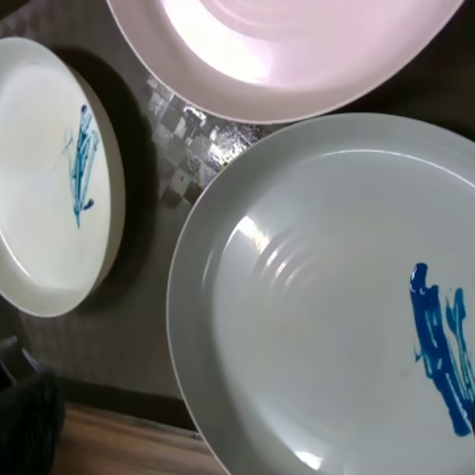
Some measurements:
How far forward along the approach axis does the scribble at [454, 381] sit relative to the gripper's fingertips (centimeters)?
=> 6.4 centimeters
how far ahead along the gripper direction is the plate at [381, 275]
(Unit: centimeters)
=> 9.1 centimeters
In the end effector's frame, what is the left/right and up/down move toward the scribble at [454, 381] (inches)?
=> right by 3.0 inches, down by 2.3 inches
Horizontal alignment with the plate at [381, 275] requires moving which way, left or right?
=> right
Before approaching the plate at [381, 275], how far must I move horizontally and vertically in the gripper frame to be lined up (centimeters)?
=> right by 4.9 centimeters, down by 2.2 centimeters
